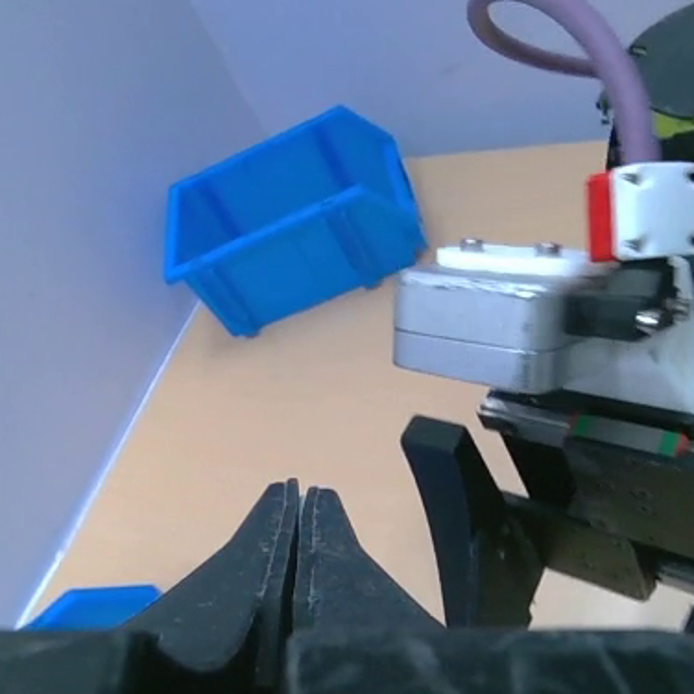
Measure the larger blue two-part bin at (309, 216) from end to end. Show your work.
Actual span ~ 25.8 cm
Edge pixels: (172, 283), (405, 172)
Span in the image = sqrt((405 - 172)**2 + (283 - 172)**2) = 258 px
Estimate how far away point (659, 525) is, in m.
0.202
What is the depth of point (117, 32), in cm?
69.5
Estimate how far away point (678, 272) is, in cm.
15.1
